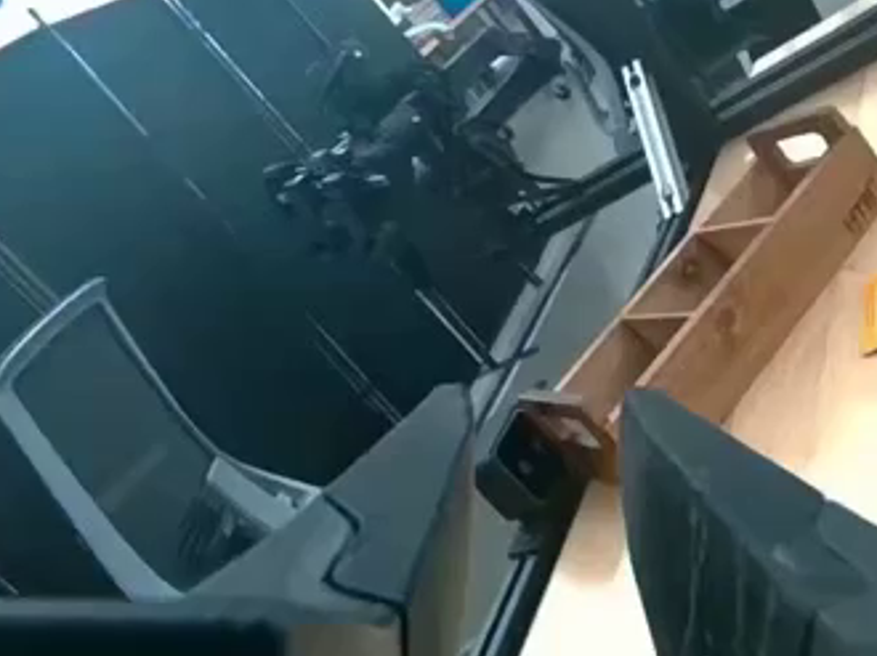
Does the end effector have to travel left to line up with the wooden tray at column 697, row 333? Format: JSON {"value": false}
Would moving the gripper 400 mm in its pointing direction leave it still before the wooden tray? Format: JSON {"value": false}
